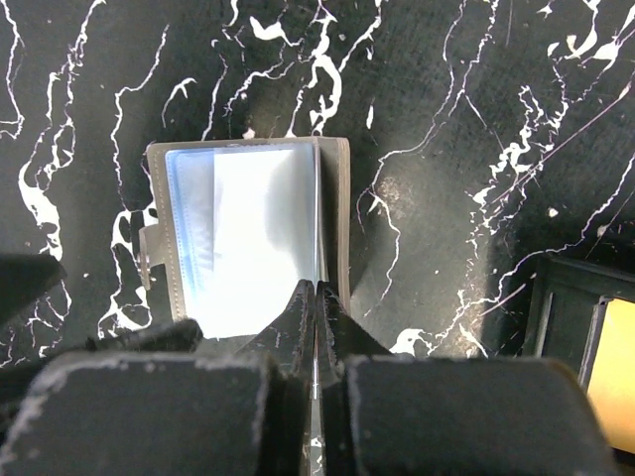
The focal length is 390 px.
| direct distance the yellow card at column 613, row 357–the black tray at column 556, row 297 | 6.1 cm |
| depth of the black tray at column 556, row 297 | 16.8 cm |
| lens-to-yellow card at column 613, row 357 distance | 19.3 cm |
| lens-to-point column 294, row 92 distance | 18.4 cm |
| point column 229, row 102 camera depth | 18.7 cm |
| camera range to point column 374, row 48 | 17.7 cm |
| farther object (point column 314, row 320 | point column 479, row 169) | point column 479, row 169 |
| point column 422, row 327 depth estimate | 21.3 cm |
